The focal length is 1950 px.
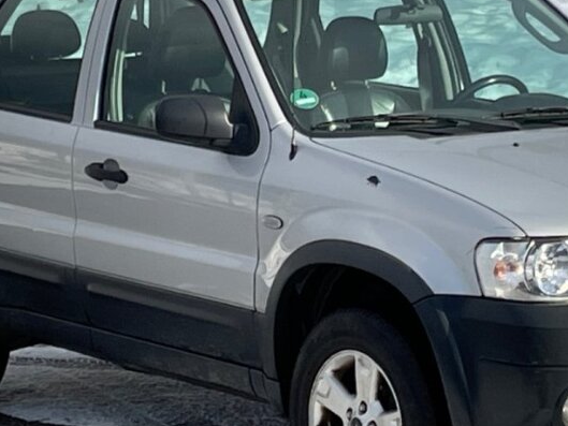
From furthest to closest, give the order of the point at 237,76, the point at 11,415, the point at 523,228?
1. the point at 11,415
2. the point at 237,76
3. the point at 523,228

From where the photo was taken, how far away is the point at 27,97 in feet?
22.8

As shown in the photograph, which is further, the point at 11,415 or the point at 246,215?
the point at 11,415

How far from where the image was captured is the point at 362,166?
219 inches

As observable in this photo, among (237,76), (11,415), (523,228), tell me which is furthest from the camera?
(11,415)

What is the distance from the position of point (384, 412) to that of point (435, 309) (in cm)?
42

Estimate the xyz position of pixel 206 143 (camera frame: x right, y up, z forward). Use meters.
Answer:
(-0.24, 0.22, 6.04)

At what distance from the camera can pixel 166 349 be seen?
6.24 meters

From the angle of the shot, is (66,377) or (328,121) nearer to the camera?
(328,121)

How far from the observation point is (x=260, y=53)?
6.09m

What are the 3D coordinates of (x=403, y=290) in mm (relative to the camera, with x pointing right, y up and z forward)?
(323, -210, 5267)

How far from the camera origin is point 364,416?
549 cm

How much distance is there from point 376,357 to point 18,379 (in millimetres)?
2941

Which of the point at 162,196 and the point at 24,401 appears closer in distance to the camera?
the point at 162,196

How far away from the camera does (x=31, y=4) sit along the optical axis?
715 centimetres

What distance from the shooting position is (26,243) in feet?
22.4

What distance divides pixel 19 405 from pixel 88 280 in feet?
3.84

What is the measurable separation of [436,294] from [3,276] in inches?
88.9

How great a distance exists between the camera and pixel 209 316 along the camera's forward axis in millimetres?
6038

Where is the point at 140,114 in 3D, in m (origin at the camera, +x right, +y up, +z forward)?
(-0.47, 0.32, 6.42)

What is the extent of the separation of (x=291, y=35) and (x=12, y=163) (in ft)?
4.07

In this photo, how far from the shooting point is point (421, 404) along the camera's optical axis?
527 cm

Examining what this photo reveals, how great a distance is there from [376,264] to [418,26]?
141 centimetres
